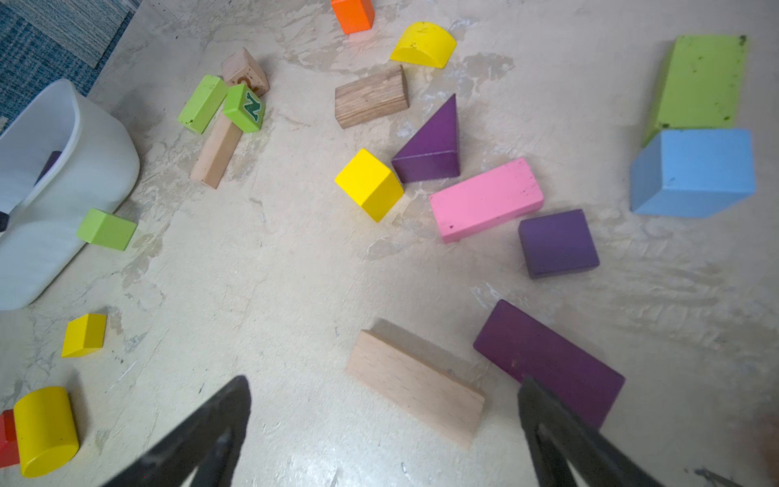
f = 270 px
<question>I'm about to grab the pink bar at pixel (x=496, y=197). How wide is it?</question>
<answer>3.2 cm</answer>
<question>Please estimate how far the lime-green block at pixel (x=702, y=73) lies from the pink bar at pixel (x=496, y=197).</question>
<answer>12.1 cm</answer>
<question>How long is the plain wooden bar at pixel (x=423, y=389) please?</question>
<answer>7.6 cm</answer>
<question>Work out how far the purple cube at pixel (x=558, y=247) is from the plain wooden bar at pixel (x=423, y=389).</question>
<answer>10.2 cm</answer>
